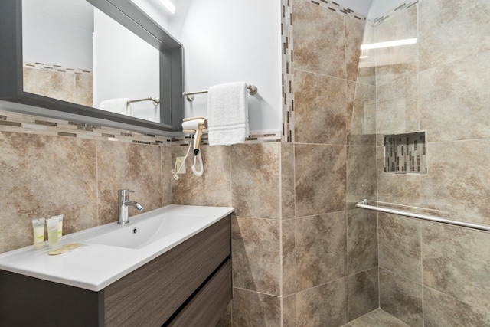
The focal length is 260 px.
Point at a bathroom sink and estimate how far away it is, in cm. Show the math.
Pixel: (147, 230)
Opposite edges: (86, 242), (204, 217)
Apparent size = √((204 − 86)² + (242 − 217)²) = 121 px
Actual size ≈ 63.9 cm
Distance from the camera = focal length × actual size / apparent size = 260 × 63.9 / 121 = 137.3 cm
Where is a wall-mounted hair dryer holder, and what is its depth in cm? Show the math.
Pixel: (197, 133)
Opposite edges: (194, 117), (198, 175)
Apparent size = √((198 − 194)² + (175 − 117)²) = 58 px
Actual size ≈ 35.2 cm
Distance from the camera = focal length × actual size / apparent size = 260 × 35.2 / 58 = 157.8 cm
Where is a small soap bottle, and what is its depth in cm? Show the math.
Pixel: (52, 232)
Opposite edges: (52, 217), (52, 248)
Apparent size = 248 − 217 = 31 px
Actual size ≈ 11.7 cm
Distance from the camera = focal length × actual size / apparent size = 260 × 11.7 / 31 = 98.1 cm
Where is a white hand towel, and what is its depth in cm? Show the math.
Pixel: (227, 113)
Opposite edges: (225, 145), (230, 83)
Apparent size = √((230 − 225)² + (145 − 83)²) = 62 px
Actual size ≈ 36.2 cm
Distance from the camera = focal length × actual size / apparent size = 260 × 36.2 / 62 = 151.8 cm
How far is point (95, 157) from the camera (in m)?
1.259
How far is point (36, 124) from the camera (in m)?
1.053
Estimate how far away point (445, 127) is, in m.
1.191
